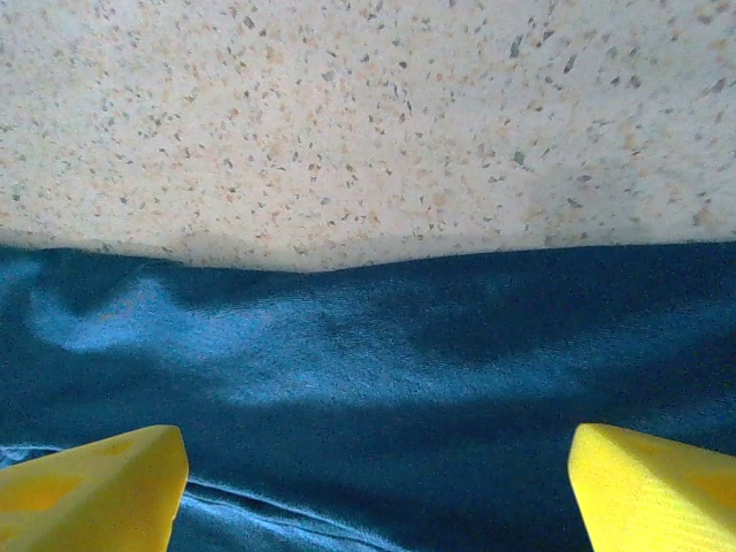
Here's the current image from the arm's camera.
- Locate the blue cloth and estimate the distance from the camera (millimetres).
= (380, 380), 159 mm
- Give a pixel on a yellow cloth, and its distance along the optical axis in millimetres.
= Can't see any yellow cloth.
